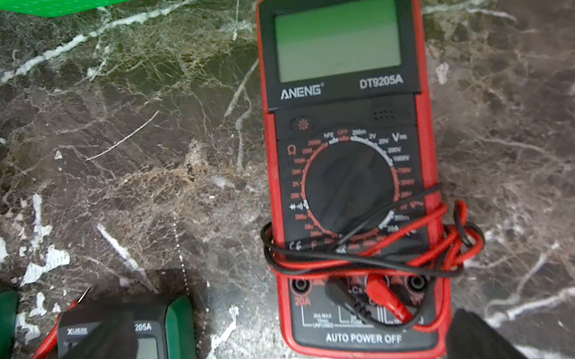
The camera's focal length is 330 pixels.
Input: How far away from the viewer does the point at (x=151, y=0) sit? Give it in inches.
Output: 8.6 in.
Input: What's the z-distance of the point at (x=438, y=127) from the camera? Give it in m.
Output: 0.189 m.
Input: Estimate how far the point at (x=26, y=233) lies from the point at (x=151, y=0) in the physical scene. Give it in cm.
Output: 18.8 cm.
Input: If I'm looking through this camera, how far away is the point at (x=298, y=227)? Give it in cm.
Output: 17.8 cm.
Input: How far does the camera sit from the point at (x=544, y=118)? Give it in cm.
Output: 17.7 cm.
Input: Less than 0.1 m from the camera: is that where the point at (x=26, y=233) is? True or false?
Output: False.
